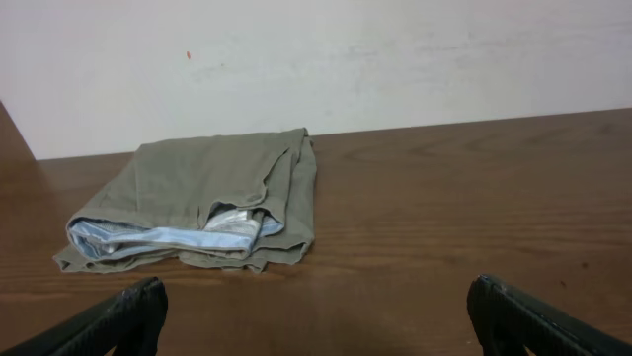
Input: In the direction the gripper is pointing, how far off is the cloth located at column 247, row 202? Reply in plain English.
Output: For the fingertips to be even with the cloth located at column 247, row 202, the arm must advance 24.0 cm.
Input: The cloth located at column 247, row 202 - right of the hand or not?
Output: no
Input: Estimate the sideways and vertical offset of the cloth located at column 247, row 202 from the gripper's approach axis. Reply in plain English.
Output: To center the cloth located at column 247, row 202 on the tool axis, the gripper moves 8.0 cm to the left and 11.0 cm down.
